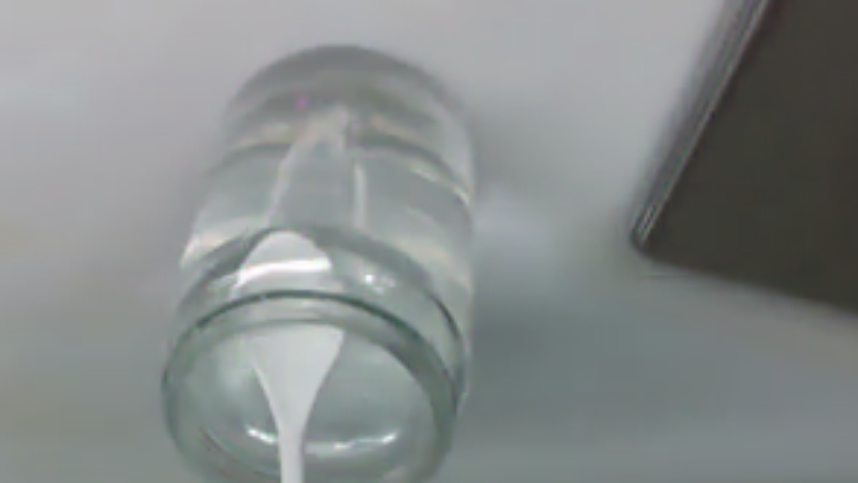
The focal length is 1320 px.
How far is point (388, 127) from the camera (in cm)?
30.1
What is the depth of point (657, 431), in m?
0.39
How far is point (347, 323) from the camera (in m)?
0.25
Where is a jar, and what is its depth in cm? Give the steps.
Pixel: (332, 226)
Opposite edges: (182, 257), (469, 302)
Size in the image = sqrt((469 - 182)^2 + (302 - 257)^2) = 291 px
Real size: about 6.1 cm
Depth = focal length * real size / size in the image = 1320 * 6.1 / 291 = 27.7 cm
